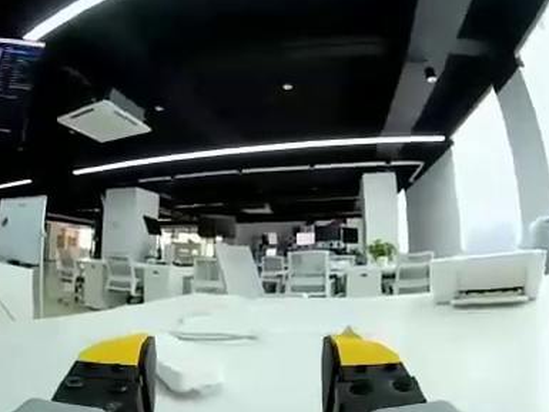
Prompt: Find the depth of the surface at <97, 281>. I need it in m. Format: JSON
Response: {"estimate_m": 3.831}

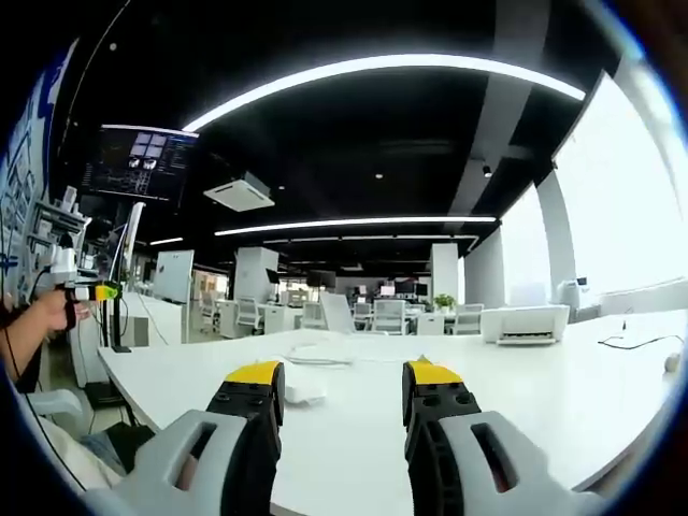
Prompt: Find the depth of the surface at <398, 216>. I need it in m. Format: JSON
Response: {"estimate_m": 4.176}

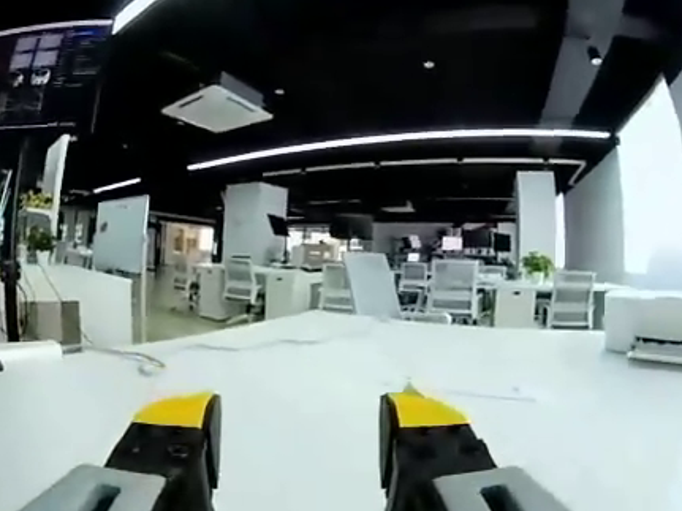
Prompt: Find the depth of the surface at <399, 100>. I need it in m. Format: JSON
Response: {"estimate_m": 3.514}

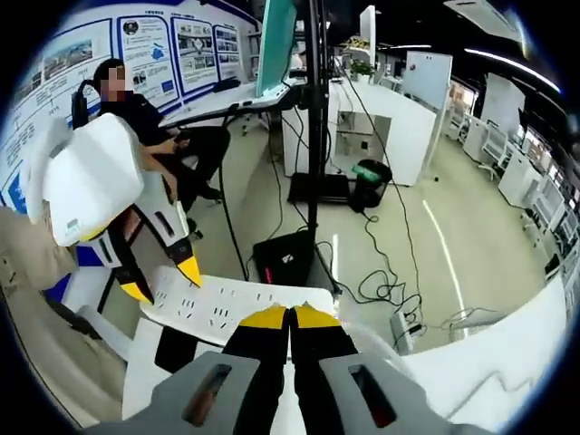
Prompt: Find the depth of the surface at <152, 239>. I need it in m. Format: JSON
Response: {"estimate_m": 1.266}

